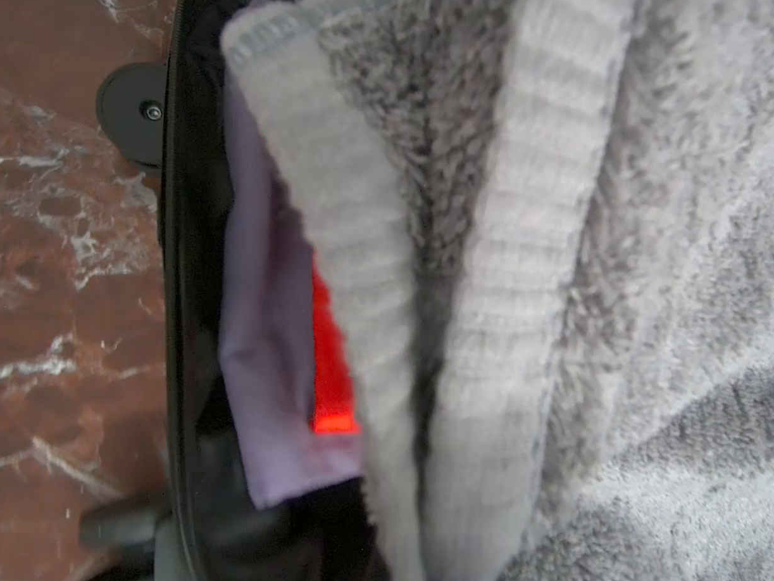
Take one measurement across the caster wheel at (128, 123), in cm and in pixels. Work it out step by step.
Real span ~ 5.5 cm
Opposite edges: (127, 158), (132, 64)
Span in pixels = sqrt((132 - 127)**2 + (158 - 64)**2) = 94 px
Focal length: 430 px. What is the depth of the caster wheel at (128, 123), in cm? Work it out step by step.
Depth = focal length * real span / span in pixels = 430 * 5.5 / 94 = 25.2 cm
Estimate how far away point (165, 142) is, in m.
0.199
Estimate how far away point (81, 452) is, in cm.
24.3
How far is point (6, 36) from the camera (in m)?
0.279
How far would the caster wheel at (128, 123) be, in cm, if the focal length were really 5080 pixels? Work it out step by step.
Depth = focal length * real span / span in pixels = 5080 * 5.5 / 94 = 297.2 cm
